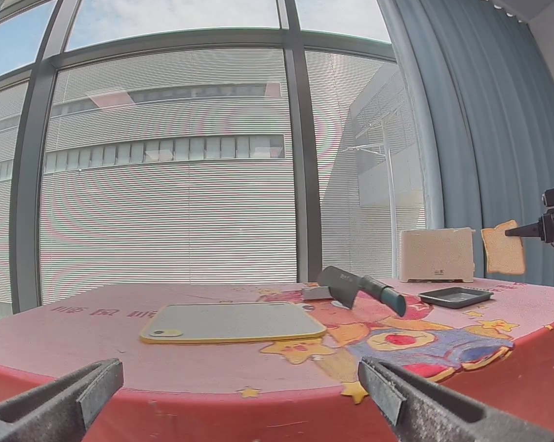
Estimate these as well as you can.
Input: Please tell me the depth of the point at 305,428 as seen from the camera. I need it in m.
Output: It's about 0.160 meters away.
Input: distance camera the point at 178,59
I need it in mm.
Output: The point at 178,59 sits about 1114 millimeters away.
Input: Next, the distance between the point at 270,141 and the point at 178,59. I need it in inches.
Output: Roughly 25.5 inches.
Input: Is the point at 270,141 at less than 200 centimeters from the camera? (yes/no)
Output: Yes.
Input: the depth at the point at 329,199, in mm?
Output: The depth is 1187 millimeters.
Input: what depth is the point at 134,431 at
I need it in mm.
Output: 134 millimeters or so.
